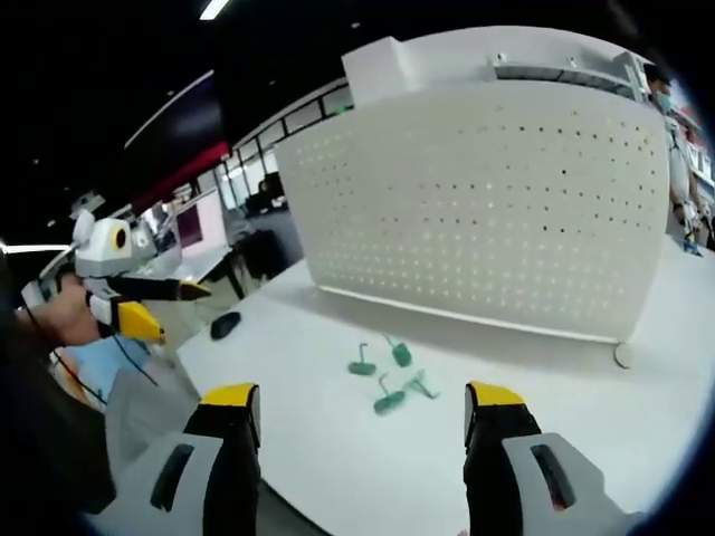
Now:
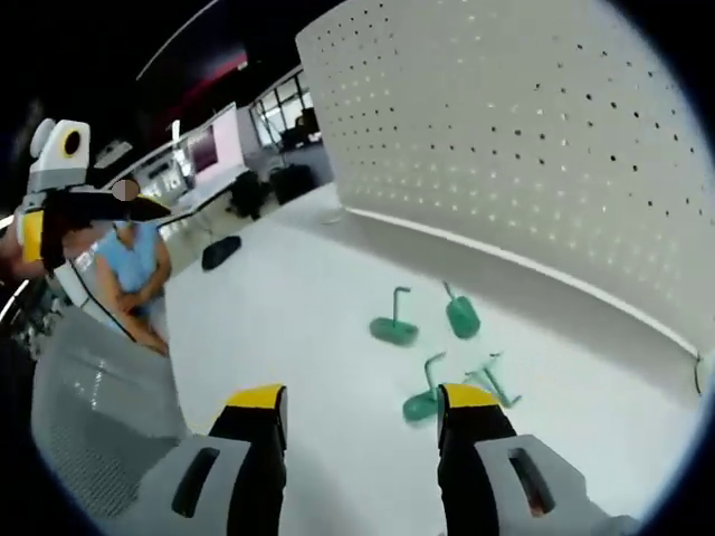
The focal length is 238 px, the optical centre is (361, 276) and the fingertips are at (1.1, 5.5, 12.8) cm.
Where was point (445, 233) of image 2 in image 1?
[398, 304]
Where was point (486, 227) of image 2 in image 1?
[434, 294]
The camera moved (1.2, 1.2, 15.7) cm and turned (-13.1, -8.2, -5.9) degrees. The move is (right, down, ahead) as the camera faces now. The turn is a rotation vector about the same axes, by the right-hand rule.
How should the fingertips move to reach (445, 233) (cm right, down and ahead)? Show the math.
In image 1: (398, 304)
Lens distortion: too large to triangulate
Estimated depth ≈ 30.5 cm
Right of the camera ≈ 11.3 cm
Down from the camera ≈ -5.8 cm
From the fingertips = (right, down, depth) - fingertips = (11.3, -5.8, 30.5) - (1.1, 5.5, 12.8) = (10.2, -11.3, 17.7) cm
Would closing now pinch that exact spot? no
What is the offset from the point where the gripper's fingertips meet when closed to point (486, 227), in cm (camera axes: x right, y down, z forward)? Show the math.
In image 1: (434, 294)
Lens distortion: too large to triangulate
Estimated depth ≈ 25.1 cm
Right of the camera ≈ 14.9 cm
Down from the camera ≈ -5.9 cm
From the fingertips = (right, down, depth) - fingertips = (14.9, -5.9, 25.1) - (1.1, 5.5, 12.8) = (13.8, -11.4, 12.3) cm
Would closing now pinch that exact spot? no
